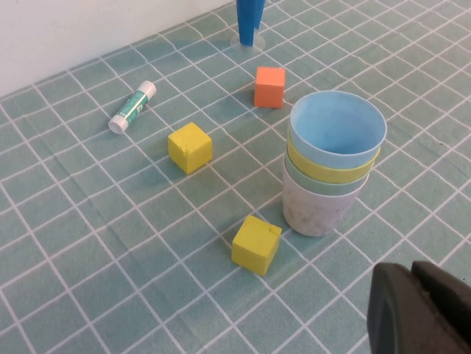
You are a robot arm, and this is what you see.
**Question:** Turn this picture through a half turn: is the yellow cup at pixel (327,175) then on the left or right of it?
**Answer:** left

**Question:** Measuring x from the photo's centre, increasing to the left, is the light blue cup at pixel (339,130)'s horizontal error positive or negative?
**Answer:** negative

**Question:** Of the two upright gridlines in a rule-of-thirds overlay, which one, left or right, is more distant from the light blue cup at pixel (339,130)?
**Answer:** left

